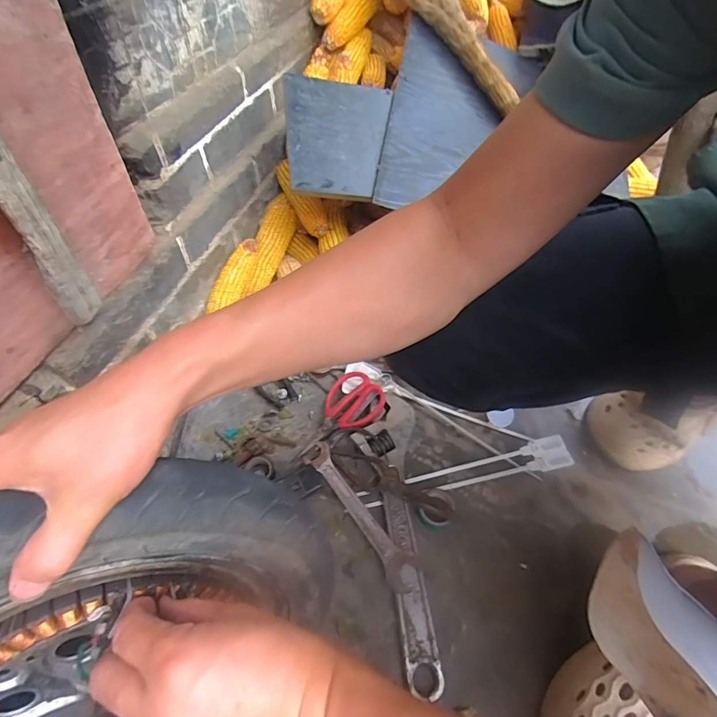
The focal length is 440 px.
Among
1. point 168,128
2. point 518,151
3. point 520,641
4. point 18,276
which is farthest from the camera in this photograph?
point 168,128

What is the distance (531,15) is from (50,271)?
3.492 ft

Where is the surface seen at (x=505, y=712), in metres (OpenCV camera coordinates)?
(0.146, 0.353, 0.434)

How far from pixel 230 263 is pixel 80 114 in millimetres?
288

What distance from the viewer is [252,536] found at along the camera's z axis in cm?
28.9

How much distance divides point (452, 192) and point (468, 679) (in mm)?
479

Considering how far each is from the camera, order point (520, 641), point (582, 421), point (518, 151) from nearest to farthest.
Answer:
point (518, 151) < point (520, 641) < point (582, 421)

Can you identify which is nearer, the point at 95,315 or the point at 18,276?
the point at 18,276

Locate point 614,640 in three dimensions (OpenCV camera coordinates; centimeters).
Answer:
(20.7, 22.8, 35.1)

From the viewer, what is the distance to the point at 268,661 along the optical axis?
8.67 inches

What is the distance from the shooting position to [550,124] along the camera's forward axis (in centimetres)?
25.5

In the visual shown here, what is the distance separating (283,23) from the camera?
804mm

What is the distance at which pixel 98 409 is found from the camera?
0.232m

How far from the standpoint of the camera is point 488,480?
23.10 inches

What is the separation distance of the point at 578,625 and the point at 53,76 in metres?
0.784

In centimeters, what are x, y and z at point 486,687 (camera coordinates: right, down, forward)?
(13.2, 34.1, 45.1)

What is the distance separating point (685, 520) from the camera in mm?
560

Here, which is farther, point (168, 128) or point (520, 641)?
point (168, 128)

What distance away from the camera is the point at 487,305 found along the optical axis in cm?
38.2

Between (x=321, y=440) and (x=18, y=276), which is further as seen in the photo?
(x=321, y=440)

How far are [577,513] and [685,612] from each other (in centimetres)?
30.0

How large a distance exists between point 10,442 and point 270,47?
79.5 centimetres

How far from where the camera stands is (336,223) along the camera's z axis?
0.770 metres
